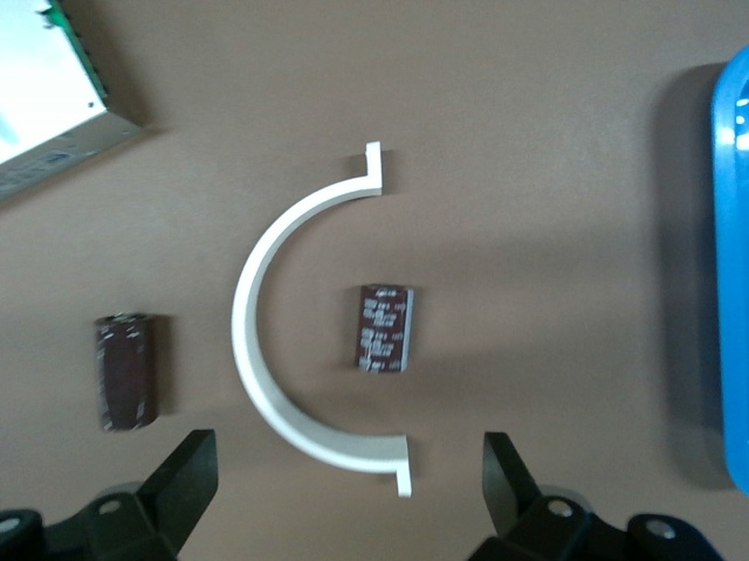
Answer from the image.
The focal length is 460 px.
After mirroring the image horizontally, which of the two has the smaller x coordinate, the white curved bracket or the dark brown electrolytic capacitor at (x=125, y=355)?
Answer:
the white curved bracket
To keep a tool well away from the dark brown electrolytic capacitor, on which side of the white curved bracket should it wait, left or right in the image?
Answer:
right
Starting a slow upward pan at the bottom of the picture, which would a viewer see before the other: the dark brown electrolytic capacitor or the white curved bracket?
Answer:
the white curved bracket
